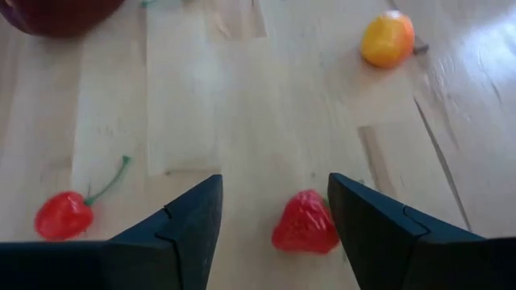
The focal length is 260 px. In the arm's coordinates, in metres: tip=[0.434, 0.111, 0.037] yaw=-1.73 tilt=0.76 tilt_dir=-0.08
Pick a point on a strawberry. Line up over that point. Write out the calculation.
Strawberry: at (306, 223)
Where the gripper would land: (281, 204)
Offset right in the picture ≈ 0.012 m
Offset up in the picture ≈ -0.012 m
Picture right, in the arm's axes = (cos(yaw), sin(yaw)) = (cos(-1.73), sin(-1.73)) = (-0.159, -0.987)
Picture up, in the arm's axes = (-sin(yaw), cos(yaw)) = (0.987, -0.159)
Move = offset right × picture right + offset up × picture up = 0.012 × (-0.159, -0.987) + (-0.012) × (0.987, -0.159) = (-0.014, -0.010) m
Goal = tip + move = (0.434, 0.111) + (-0.014, -0.010) = (0.420, 0.101) m
Distance to move = √((-0.014)² + (-0.010)²) = 0.017 m
Lined up before the move (within 0.02 m)? 0.017 < 0.02, so yes
